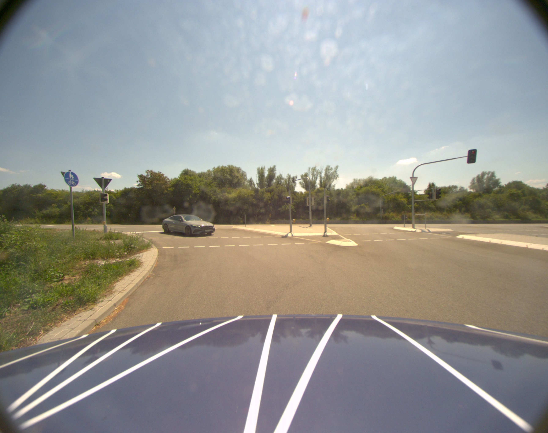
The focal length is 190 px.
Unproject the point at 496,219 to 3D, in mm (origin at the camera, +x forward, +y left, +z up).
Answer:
(43815, -50416, -142)

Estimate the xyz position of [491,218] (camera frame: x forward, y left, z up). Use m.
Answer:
(43.77, -49.21, 0.05)

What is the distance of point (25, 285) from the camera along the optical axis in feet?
12.5

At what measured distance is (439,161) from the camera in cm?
1579

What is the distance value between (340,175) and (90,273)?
173ft

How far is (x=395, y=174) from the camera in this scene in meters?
58.0

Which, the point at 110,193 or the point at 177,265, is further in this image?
the point at 110,193

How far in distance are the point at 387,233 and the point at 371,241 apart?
4.57 m

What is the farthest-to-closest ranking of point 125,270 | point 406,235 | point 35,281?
1. point 406,235
2. point 125,270
3. point 35,281

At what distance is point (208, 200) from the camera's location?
128 feet

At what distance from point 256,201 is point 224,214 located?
279 inches

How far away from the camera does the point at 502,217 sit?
147 ft

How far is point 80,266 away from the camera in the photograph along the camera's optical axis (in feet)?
20.1

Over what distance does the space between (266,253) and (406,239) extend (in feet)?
28.1

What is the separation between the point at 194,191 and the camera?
39.2 m

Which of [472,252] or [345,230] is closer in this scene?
[472,252]

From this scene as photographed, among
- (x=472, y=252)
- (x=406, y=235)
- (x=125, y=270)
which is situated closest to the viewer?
(x=125, y=270)

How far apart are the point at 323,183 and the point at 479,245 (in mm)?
44206

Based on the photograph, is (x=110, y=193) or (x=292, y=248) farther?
(x=110, y=193)

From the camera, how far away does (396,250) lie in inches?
325

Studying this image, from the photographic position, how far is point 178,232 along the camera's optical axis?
13.5m

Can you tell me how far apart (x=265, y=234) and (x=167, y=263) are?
8.94 m

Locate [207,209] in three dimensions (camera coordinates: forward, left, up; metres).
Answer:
(41.43, 14.59, 1.91)
